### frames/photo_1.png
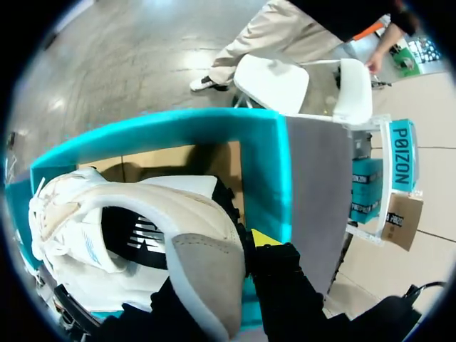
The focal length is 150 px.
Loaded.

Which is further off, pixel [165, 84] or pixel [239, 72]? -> pixel [165, 84]
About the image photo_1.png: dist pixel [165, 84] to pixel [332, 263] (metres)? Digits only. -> 1.360
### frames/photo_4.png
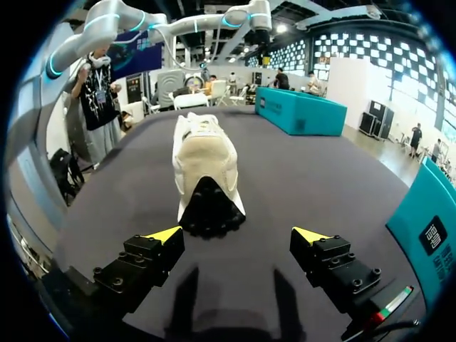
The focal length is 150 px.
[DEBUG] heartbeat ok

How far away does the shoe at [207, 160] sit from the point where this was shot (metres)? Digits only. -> 0.140
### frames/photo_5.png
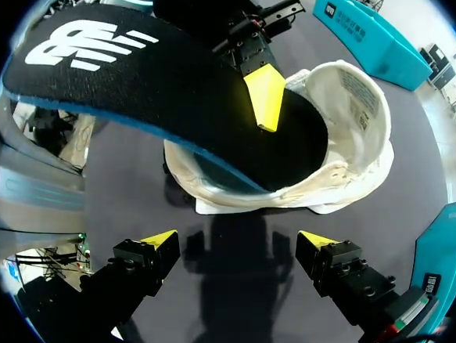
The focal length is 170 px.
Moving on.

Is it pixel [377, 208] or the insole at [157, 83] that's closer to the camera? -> insole at [157, 83]
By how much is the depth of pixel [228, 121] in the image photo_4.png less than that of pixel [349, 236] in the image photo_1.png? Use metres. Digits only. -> 0.855
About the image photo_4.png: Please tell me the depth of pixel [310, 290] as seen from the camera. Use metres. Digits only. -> 0.116
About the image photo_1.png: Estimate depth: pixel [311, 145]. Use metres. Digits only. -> 0.293
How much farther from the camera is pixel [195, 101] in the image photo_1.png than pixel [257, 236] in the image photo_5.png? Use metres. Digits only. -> 0.738
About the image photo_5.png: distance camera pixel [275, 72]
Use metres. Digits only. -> 0.083
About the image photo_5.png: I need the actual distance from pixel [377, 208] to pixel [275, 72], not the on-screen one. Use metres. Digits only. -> 0.258
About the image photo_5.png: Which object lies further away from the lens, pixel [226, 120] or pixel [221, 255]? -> pixel [221, 255]
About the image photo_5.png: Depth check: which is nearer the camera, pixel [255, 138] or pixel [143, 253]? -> pixel [143, 253]
